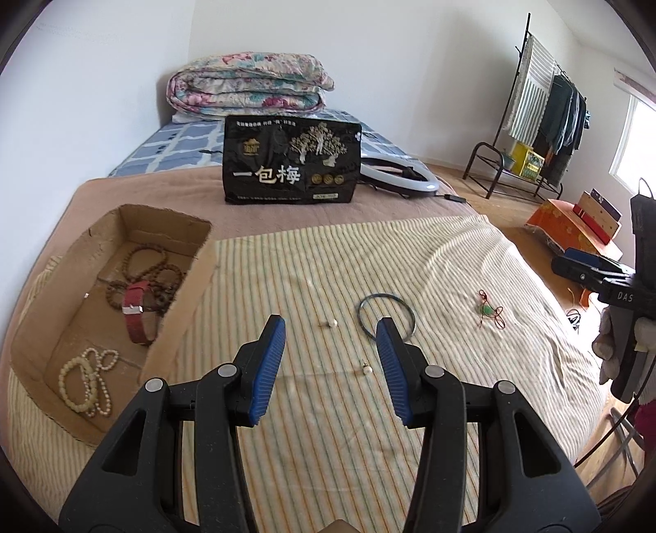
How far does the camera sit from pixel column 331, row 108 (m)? 1.463 metres
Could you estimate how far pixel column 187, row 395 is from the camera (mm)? 66 millimetres
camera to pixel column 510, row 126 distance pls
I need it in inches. 54.3 inches
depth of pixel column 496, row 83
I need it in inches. 57.4 inches
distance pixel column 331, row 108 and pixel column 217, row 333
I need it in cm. 163.8 centimetres
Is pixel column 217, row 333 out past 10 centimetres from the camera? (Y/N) Y
